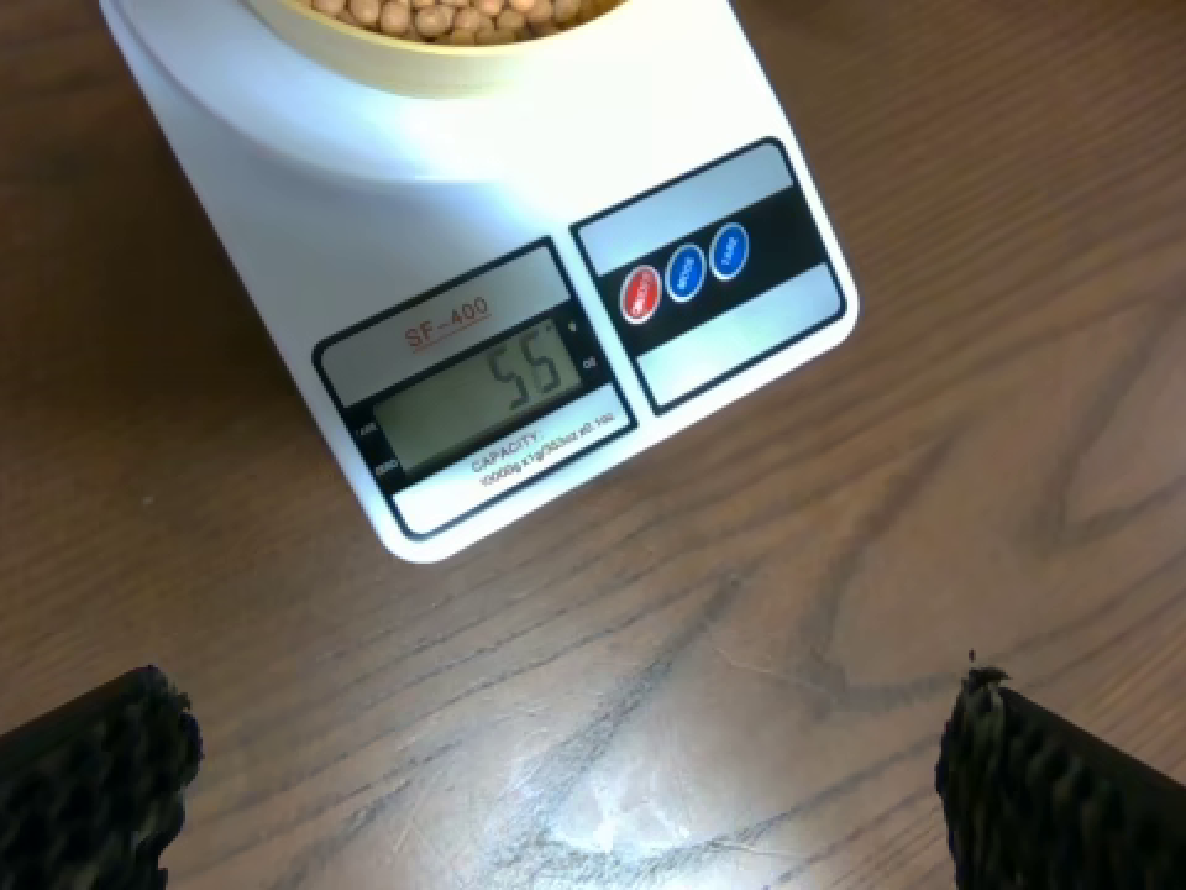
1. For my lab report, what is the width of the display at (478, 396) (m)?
About 0.019 m.
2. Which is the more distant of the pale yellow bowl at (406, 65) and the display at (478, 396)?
The display is more distant.
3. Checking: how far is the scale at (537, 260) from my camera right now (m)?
Approximately 0.207 m.
